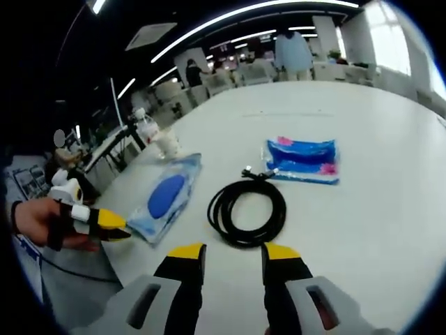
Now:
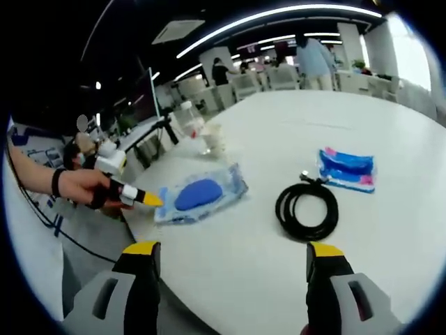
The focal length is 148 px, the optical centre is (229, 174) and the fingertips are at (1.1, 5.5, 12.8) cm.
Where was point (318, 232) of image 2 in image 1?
[258, 236]
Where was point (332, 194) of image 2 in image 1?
[278, 190]
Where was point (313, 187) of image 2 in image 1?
[255, 184]
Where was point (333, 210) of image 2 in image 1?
[278, 209]
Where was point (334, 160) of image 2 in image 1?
[285, 150]
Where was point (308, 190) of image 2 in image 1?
[250, 187]
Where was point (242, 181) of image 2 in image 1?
[188, 185]
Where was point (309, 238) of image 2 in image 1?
[245, 244]
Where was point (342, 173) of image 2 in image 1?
[296, 164]
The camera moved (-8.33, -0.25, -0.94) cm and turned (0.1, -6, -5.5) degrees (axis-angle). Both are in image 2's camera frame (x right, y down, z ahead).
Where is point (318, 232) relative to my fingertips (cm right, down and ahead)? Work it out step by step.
In image 1: (258, 236)
Lens distortion: too large to triangulate
Depth by eye ≈ 17.1 cm
Right of the camera ≈ 12.6 cm
Down from the camera ≈ 8.1 cm
Offset = (right, down, depth) - fingertips = (12.6, 8.1, 17.1) - (1.1, 5.5, 12.8) = (11.5, 2.6, 4.3) cm
If I closed now, would that point be between the fingertips? no
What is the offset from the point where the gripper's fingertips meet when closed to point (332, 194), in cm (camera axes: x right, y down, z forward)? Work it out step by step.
In image 1: (278, 190)
Lens distortion: too large to triangulate
Depth by eye ≈ 20.0 cm
Right of the camera ≈ 17.1 cm
Down from the camera ≈ 3.3 cm
Offset = (right, down, depth) - fingertips = (17.1, 3.3, 20.0) - (1.1, 5.5, 12.8) = (16.0, -2.2, 7.2) cm
If I closed now, would that point be between the fingertips? no
